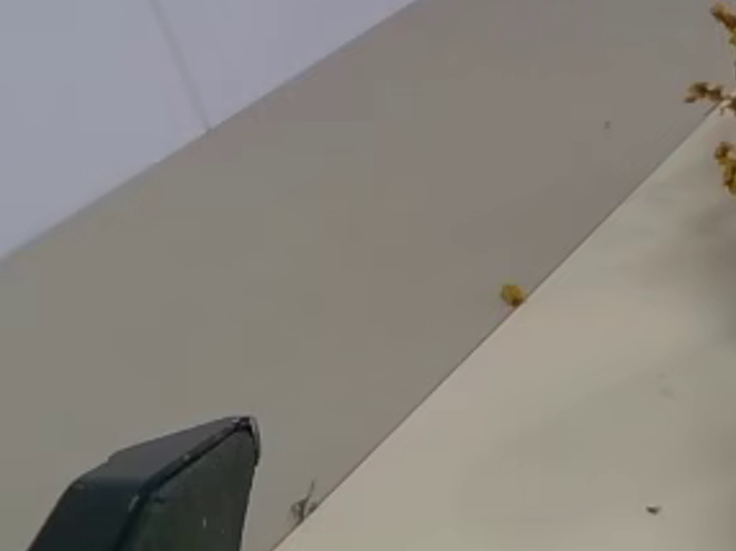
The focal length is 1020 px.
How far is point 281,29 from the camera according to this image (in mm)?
831

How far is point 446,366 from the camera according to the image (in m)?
0.45

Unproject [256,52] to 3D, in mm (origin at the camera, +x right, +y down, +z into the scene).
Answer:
(-84, -170, 818)

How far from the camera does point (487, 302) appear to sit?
19.21 inches

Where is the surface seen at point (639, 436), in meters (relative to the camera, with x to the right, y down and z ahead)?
(0.102, 0.060, 0.371)

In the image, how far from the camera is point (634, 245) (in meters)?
0.49

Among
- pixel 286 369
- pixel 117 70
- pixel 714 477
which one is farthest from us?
pixel 117 70

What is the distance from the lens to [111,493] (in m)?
0.08

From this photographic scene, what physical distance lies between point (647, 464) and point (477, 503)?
0.06m

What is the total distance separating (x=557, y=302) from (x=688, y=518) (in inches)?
6.20

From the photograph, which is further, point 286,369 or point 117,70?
point 117,70

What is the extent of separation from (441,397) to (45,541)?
36.4 centimetres

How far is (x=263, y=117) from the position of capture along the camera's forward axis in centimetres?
82.0

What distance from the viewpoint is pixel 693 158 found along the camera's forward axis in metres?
0.55

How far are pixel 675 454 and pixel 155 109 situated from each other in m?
0.51

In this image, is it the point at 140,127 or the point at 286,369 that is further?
the point at 140,127

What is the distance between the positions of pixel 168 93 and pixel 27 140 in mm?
114

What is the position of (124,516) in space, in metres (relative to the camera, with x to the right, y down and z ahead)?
(-0.018, 0.018, 0.076)

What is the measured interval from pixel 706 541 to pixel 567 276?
189mm

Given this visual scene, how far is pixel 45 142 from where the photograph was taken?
70.2cm

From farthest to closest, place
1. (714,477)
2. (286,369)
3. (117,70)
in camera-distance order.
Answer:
1. (117,70)
2. (286,369)
3. (714,477)

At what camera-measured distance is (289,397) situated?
18.51 inches
